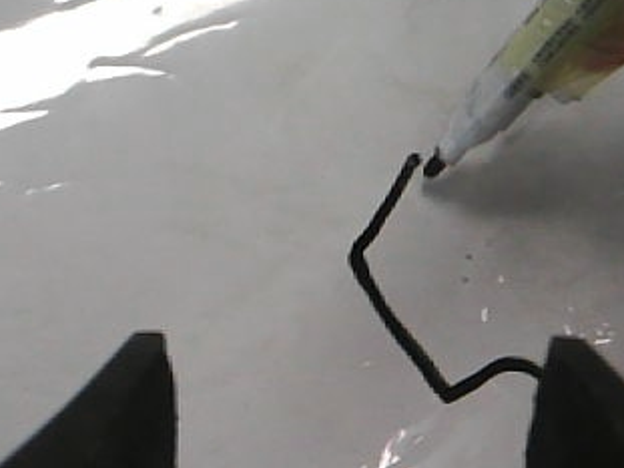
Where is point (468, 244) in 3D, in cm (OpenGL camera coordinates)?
(4.2, -0.3, -26.7)

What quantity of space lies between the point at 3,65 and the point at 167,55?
0.133ft

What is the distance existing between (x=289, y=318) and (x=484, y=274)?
0.056 meters

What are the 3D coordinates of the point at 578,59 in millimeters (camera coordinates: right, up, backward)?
(66, 43, -241)

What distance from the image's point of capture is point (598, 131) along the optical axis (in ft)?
0.953

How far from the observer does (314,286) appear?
250mm

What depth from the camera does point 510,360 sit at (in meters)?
0.258

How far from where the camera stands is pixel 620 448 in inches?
3.49

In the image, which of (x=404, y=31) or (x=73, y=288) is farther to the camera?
(x=404, y=31)

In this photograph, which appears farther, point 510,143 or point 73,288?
point 510,143

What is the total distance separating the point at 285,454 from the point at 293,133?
8.1 centimetres

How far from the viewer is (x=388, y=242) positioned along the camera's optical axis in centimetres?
26.0

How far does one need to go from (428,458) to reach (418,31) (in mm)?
119

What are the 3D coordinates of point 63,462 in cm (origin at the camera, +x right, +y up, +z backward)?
(-2.0, -1.9, -8.6)

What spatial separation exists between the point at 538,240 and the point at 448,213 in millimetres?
27

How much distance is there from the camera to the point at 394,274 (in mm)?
258

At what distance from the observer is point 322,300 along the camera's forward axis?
25.0 centimetres

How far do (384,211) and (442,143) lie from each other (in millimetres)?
27

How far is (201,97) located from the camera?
25.7 cm

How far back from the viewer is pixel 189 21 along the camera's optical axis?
0.262 metres

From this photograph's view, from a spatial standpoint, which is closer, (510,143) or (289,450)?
(289,450)
